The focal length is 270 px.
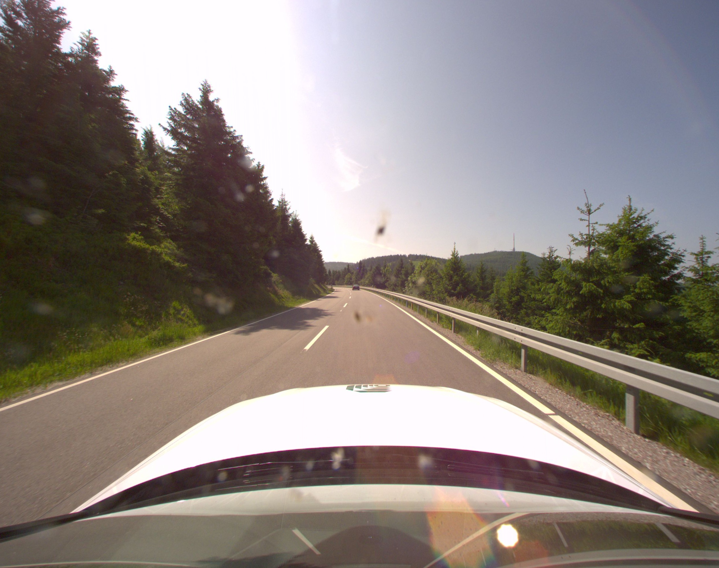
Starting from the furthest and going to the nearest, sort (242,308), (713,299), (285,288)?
1. (285,288)
2. (242,308)
3. (713,299)

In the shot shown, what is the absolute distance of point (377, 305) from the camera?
19.2 m

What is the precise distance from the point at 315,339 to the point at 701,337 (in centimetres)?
1195

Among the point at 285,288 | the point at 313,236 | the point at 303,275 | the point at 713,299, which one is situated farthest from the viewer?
the point at 313,236

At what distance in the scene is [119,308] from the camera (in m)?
9.14

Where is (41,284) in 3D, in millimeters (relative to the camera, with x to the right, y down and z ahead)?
(-9468, 67, 7883)

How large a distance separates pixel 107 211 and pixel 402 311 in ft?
49.1

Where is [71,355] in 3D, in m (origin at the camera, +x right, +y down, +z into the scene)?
(-7.22, 1.78, 6.63)

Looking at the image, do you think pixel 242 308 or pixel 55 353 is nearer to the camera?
pixel 55 353

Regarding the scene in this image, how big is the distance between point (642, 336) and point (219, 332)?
14.9 meters

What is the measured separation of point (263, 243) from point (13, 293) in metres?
14.3

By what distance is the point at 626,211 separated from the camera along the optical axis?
47.9 feet

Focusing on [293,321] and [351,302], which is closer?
[293,321]

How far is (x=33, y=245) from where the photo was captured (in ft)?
27.2

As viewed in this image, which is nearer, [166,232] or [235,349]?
[235,349]

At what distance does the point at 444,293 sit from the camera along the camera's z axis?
25.8 m

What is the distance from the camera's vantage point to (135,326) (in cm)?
912

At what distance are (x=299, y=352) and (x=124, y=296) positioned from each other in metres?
8.27

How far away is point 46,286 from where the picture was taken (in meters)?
7.99

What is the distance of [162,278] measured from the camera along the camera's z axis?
39.8 ft

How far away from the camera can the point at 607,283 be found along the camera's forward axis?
31.8 ft

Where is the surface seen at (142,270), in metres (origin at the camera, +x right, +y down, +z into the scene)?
(-9.33, -0.51, 11.29)

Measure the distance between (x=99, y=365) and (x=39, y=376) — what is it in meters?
0.83
